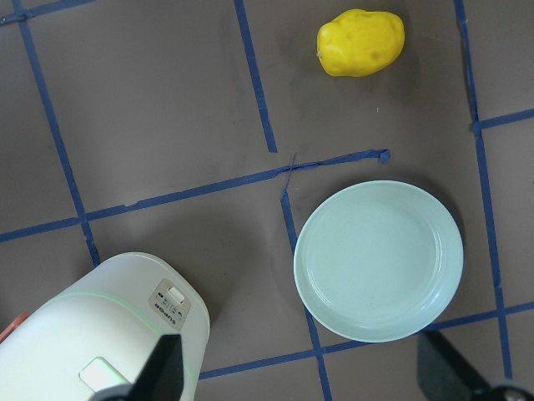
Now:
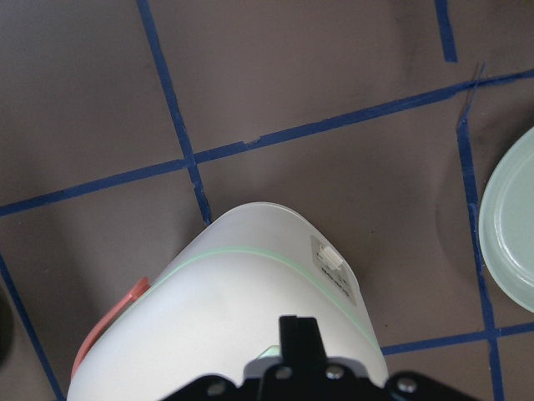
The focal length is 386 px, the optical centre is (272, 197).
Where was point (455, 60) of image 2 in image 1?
[276, 151]
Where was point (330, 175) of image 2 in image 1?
[191, 231]
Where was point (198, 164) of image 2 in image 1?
[89, 222]
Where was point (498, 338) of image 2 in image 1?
[324, 355]
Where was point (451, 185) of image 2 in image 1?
[280, 239]
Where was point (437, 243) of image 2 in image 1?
[273, 282]
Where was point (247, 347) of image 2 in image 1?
[81, 357]
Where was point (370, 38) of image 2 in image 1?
[215, 134]
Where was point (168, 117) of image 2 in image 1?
[66, 185]
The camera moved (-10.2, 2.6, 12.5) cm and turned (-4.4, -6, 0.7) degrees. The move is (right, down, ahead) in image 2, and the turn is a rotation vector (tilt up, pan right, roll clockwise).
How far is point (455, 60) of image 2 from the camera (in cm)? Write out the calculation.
Match in image 1: (276, 151)
Lens distortion: small
Corrected for the turn = (276, 151) rotated by (4.4, 6, -0.7) degrees = (316, 120)
Shift in x = 316 - 455 = -139 px
Pixels from centre = 316 - 272 = 44 px
Depth = (focal length × move right - pixels from centre × move ahead) / shift = (386 × (-10.2) - 44 × 12.5) / (-139) = (-3937.2 - 550) / (-139) = -4487.2 / (-139) = 32.3 cm
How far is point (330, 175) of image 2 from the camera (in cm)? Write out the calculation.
Match in image 1: (191, 231)
Lens distortion: small
Corrected for the turn = (191, 231) rotated by (4.4, 6, -0.7) degrees = (233, 202)
Shift in x = 233 - 330 = -97 px
Pixels from centre = 233 - 272 = -39 px
Depth = (focal length × move right - pixels from centre × move ahead) / shift = (386 × (-10.2) - (-39) × 12.5) / (-97) = (-3937.2 - (-487.5)) / (-97) = -3449.7 / (-97) = 35.6 cm
